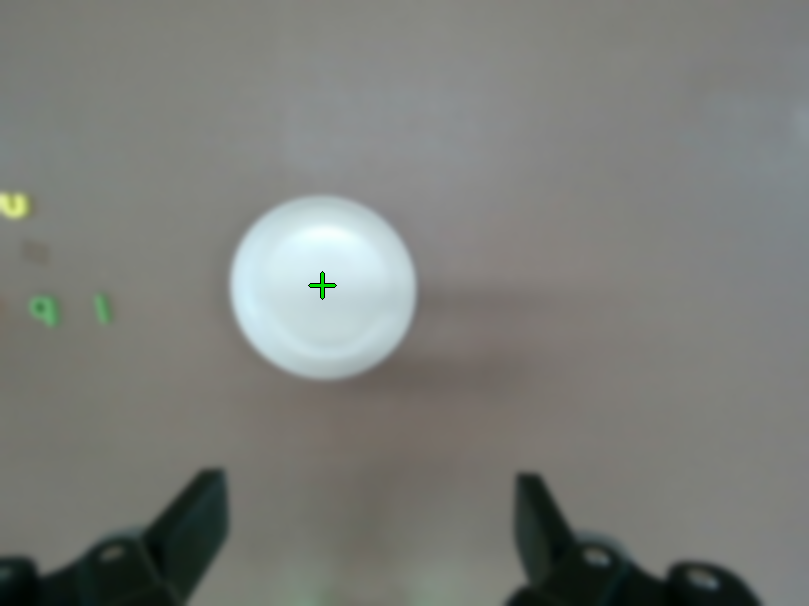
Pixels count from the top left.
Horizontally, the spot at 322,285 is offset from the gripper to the left.
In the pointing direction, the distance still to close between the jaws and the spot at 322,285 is 389 millimeters.
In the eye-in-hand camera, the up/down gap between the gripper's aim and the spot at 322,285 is 36 millimeters up.
